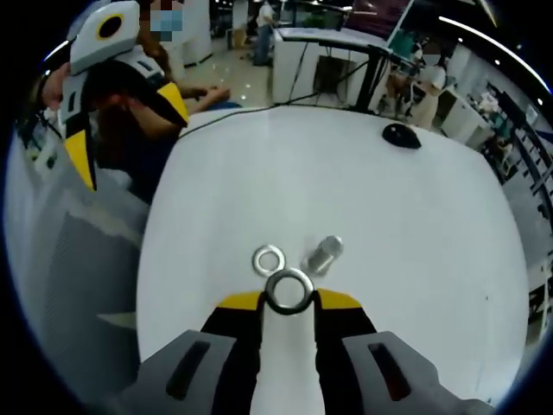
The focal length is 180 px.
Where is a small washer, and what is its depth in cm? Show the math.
Pixel: (268, 248)
Opposite edges: (253, 267), (282, 252)
Span in pixels = sqrt((282 - 253)**2 + (267 - 252)**2) = 33 px
True span ~ 3.7 cm
Depth = focal length * true span / span in pixels = 180 * 3.7 / 33 = 20.2 cm
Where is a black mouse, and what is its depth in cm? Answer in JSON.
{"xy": [398, 134], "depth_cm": 30.6}
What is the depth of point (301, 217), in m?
0.226
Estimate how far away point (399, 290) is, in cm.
18.2
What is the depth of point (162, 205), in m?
0.224
